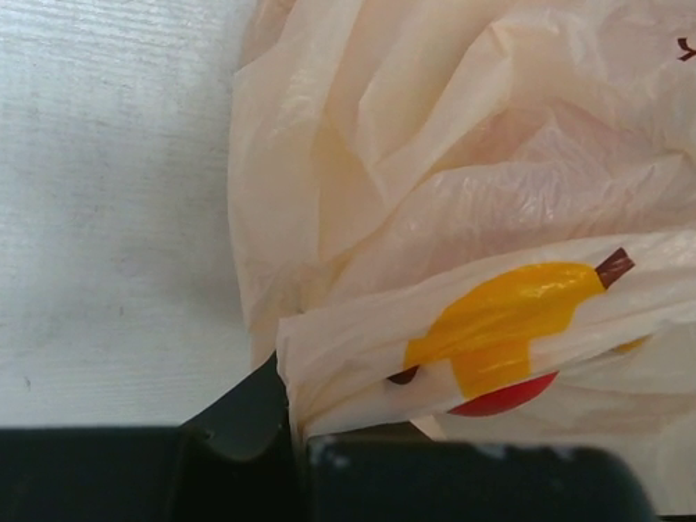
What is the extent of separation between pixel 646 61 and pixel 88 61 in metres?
0.214

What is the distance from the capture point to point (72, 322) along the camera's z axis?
0.735 feet

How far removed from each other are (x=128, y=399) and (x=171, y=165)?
0.107m

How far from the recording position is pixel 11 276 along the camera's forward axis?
0.690 feet

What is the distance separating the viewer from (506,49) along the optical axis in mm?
211

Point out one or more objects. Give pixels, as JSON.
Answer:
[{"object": "plastic bag", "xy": [495, 139]}]

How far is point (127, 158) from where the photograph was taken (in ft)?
0.705

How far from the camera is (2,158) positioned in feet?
0.651

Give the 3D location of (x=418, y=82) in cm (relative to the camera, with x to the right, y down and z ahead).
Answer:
(2.7, -6.9, 21.2)

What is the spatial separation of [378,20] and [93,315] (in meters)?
0.165

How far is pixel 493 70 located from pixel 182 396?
0.641 feet

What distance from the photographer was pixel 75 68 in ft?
0.655

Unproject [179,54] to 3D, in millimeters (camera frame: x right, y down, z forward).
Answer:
(-66, -80, 212)

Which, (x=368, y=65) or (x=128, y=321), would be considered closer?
(x=368, y=65)

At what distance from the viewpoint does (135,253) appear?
0.226 m

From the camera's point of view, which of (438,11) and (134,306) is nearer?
(438,11)

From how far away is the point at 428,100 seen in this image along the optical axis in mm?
214

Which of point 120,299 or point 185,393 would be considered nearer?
point 120,299
